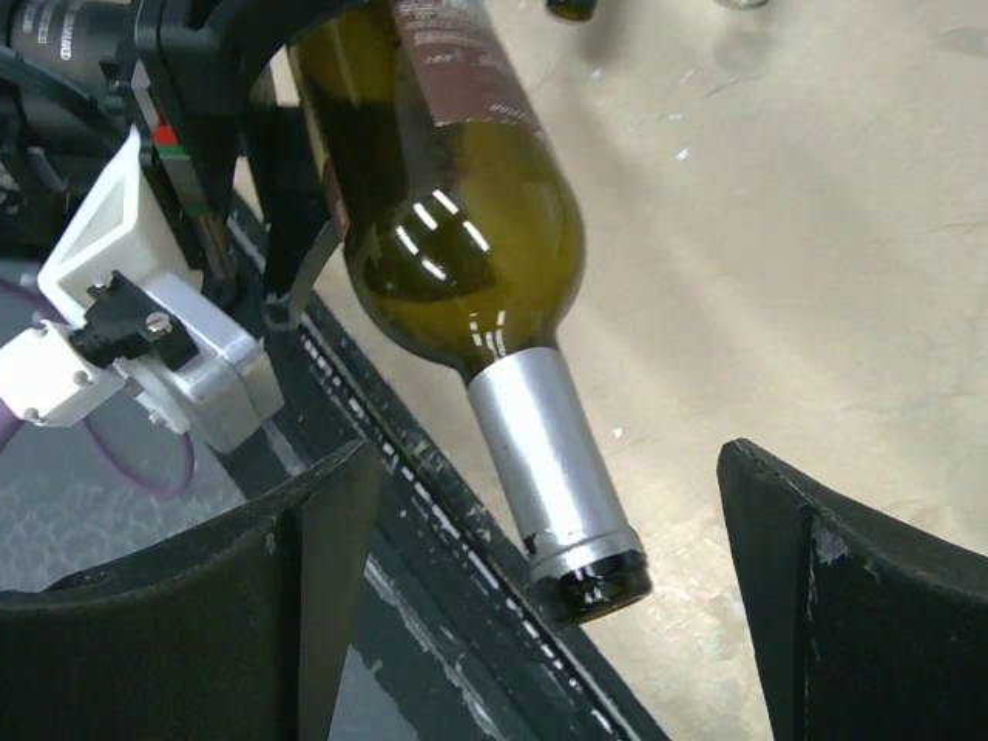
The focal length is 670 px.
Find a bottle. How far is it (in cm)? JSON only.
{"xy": [454, 207], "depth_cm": 18.0}
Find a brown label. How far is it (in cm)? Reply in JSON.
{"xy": [468, 81], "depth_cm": 19.2}
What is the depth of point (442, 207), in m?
0.180
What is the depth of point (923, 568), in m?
0.076
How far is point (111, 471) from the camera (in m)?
0.496
